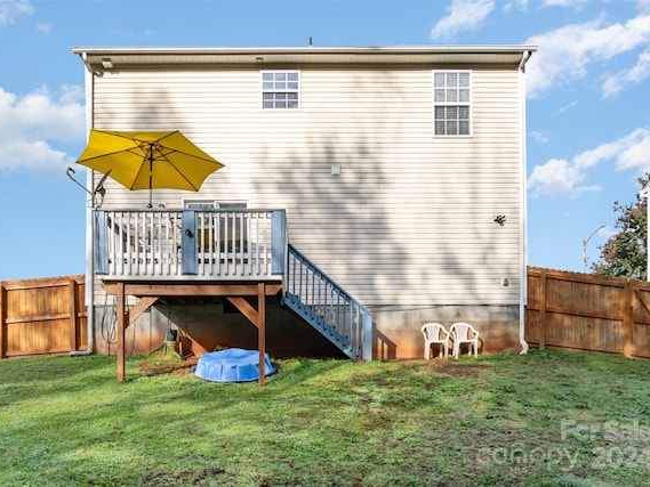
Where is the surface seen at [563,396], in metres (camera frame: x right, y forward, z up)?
(3.80, 9.42, -2.44)

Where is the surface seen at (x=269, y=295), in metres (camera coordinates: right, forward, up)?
(-1.00, 10.47, -0.94)

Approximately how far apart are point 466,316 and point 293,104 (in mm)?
5892

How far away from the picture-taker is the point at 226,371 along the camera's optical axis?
1018 centimetres

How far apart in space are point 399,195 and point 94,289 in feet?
22.5

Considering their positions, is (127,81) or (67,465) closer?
(67,465)

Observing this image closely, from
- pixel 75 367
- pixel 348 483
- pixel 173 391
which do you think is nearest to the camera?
pixel 348 483

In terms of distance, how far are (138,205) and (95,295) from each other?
217 centimetres

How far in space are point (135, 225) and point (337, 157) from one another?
15.2 ft

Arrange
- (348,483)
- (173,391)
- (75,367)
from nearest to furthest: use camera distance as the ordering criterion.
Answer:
1. (348,483)
2. (173,391)
3. (75,367)

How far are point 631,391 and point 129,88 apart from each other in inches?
446

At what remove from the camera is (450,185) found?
499 inches

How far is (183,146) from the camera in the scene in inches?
398

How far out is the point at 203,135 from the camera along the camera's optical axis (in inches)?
490

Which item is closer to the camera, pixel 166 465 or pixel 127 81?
pixel 166 465

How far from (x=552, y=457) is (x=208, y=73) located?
9.84 metres

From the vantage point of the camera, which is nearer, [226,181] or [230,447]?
[230,447]

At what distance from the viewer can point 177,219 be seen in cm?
1038

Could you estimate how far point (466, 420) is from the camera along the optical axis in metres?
7.99

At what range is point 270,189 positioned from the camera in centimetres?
1247

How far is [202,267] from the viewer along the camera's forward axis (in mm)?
9858

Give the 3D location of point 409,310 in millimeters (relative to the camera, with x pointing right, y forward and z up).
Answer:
(1795, 12508, -1432)

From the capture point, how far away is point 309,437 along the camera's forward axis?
7103 millimetres
